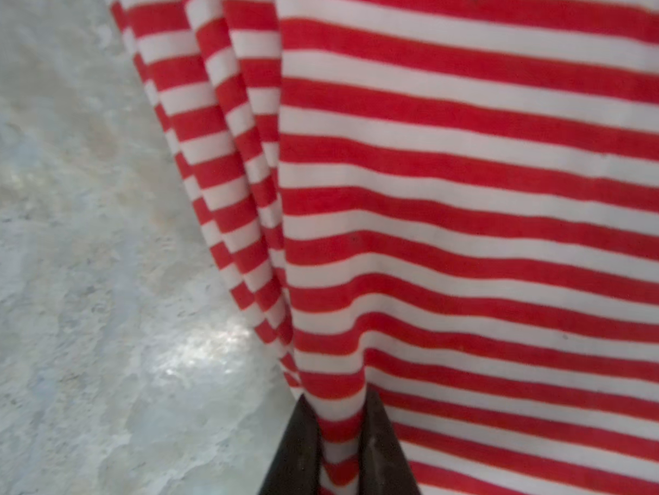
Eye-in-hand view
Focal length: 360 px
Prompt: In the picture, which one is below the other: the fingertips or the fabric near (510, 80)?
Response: the fingertips

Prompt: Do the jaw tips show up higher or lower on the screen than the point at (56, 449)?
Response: higher

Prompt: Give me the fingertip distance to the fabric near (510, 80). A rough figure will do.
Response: 3 inches

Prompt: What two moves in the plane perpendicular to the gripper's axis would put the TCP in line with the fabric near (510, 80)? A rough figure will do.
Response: right by 1 inch; up by 3 inches

